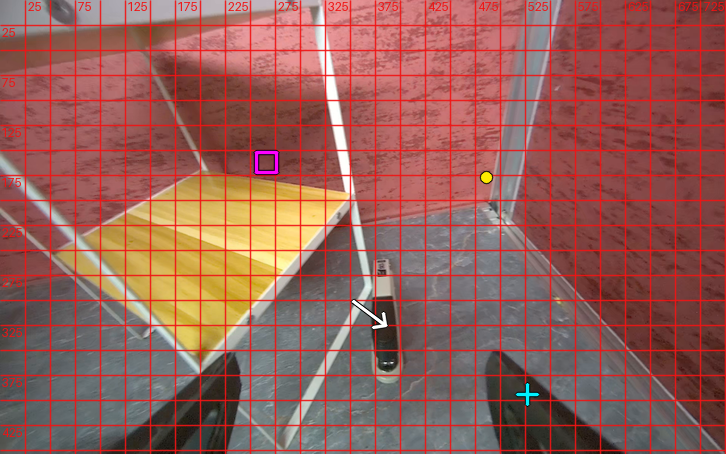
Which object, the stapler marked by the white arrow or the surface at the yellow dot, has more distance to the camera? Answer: The farther one is the surface at the yellow dot.
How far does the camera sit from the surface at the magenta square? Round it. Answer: Roughly 0.47 m from the viewpoint.
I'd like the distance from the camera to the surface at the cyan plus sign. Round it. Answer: It's roughly 0.07 m from the lens.
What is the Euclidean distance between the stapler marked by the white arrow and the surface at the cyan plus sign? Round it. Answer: It's about 0.21 m.
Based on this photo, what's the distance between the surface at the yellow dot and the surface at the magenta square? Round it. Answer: Somewhere around 0.43 m.
